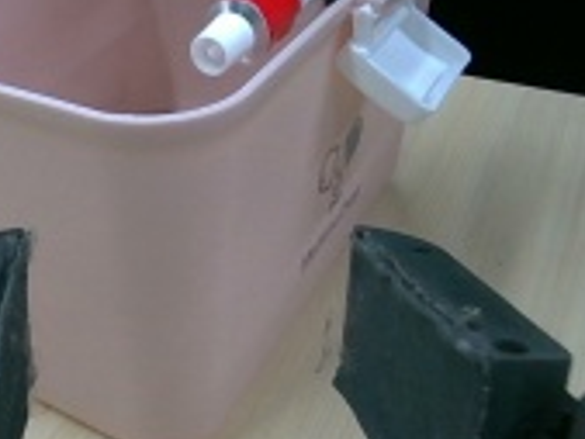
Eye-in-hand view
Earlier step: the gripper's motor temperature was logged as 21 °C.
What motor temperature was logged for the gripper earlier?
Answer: 21 °C
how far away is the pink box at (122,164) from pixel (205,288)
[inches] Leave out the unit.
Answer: 1.9
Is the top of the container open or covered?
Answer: Its top is open.
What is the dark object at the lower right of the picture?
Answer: a gripper finger
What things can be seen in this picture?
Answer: pink container, red item with a white cap, white plastic latch, two dark gripper fingers, wooden surface
